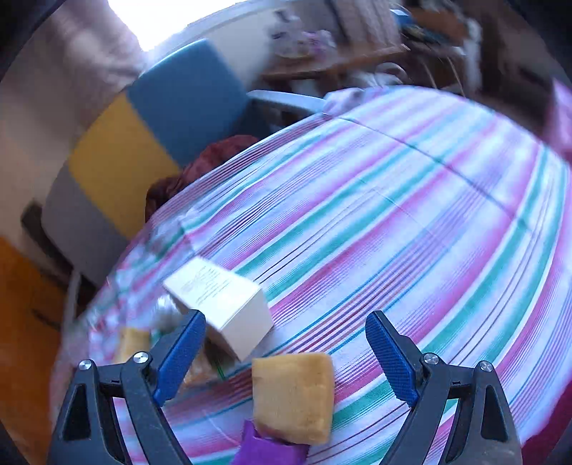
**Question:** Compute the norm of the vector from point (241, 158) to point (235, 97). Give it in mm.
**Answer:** Approx. 496 mm

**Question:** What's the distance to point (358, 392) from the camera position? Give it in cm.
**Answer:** Approx. 13.5 cm

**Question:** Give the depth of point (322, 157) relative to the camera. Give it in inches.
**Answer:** Approx. 11.6 in

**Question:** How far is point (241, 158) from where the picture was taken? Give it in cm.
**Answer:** Approx. 37.1 cm

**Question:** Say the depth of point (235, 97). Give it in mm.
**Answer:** Approx. 654 mm

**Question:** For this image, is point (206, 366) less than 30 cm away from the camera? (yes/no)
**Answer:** Yes

